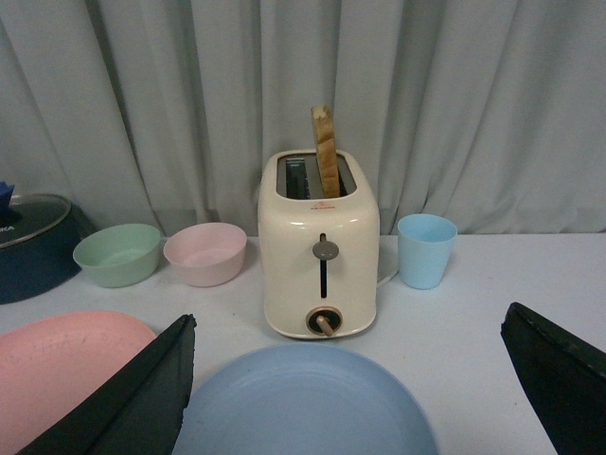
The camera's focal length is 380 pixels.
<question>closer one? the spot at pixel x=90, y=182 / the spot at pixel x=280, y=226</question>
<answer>The spot at pixel x=280, y=226</answer>
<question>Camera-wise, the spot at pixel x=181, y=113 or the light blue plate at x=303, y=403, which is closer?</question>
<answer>The light blue plate at x=303, y=403</answer>
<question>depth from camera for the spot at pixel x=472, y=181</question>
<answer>555 mm</answer>
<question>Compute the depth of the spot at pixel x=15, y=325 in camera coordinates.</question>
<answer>471 mm</answer>
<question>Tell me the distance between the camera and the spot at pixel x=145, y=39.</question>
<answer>461 mm</answer>
